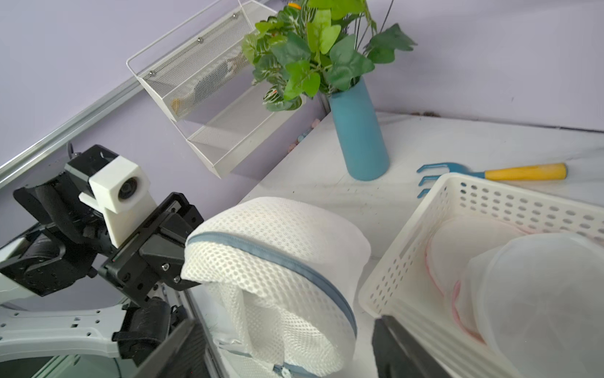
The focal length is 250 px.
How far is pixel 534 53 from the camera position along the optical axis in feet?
1.454

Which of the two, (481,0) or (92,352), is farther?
(481,0)

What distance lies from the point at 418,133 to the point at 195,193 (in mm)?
629

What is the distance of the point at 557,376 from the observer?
285 millimetres

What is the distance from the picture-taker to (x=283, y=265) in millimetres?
152

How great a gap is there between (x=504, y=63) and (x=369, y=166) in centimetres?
29.3

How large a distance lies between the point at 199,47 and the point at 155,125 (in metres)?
0.212

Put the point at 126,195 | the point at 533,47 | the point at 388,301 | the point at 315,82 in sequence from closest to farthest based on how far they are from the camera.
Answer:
the point at 126,195 < the point at 315,82 < the point at 388,301 < the point at 533,47

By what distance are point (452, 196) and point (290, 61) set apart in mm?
340

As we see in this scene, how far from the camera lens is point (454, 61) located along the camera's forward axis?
0.536 m

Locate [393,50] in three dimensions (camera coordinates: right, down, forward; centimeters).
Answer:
(13.4, -19.2, 37.5)

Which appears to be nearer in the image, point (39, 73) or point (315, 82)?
point (315, 82)

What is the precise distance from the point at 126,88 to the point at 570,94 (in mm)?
860

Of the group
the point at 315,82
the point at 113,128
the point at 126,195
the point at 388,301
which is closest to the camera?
the point at 126,195

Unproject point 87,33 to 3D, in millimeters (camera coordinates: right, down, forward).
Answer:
(-444, -298, 476)

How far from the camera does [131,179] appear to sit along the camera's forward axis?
188mm

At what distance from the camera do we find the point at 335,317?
15.7cm

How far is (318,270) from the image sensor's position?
0.159 m

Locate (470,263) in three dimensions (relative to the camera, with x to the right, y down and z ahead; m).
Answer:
(0.210, 0.087, 0.322)

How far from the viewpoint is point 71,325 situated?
36.5 cm

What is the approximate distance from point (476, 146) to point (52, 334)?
82.2cm

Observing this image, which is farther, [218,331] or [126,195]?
[218,331]

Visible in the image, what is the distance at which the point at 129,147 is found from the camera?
0.579 metres
